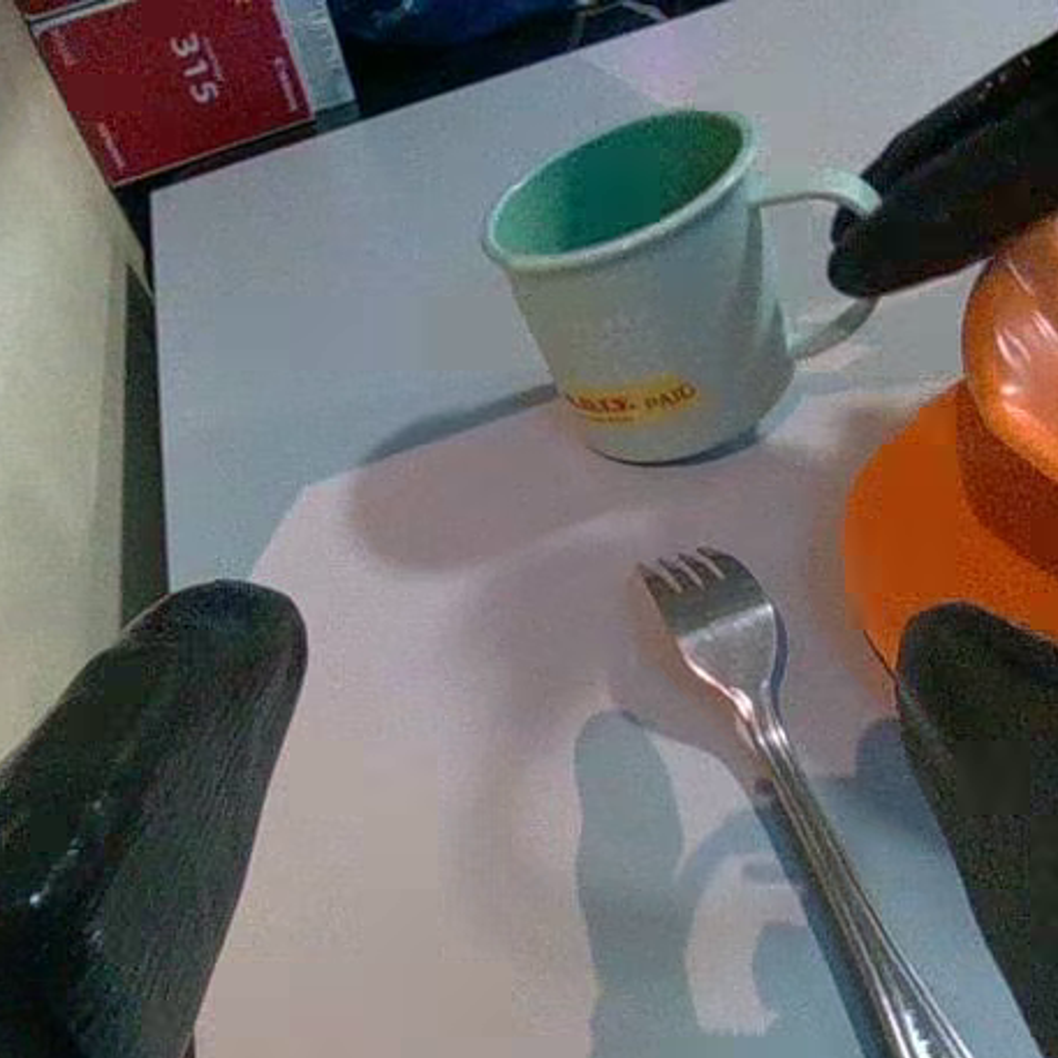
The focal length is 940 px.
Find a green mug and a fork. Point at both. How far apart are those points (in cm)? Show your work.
Green mug: at (628, 244), depth ~ 24.4 cm
Fork: at (721, 614), depth ~ 23.9 cm
Offset across the image ~ 9.9 cm
Depth offset = 24.4 - 23.9 = 0.5 cm
Total distance = sqrt(offset across the image**2 + depth offset**2) = sqrt(9.9**2 + 0.5**2) = 9.9 cm
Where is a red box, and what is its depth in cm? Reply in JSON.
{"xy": [170, 82], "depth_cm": 64.1}
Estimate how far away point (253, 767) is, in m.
0.087
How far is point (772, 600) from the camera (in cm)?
25.2
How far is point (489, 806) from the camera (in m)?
0.226
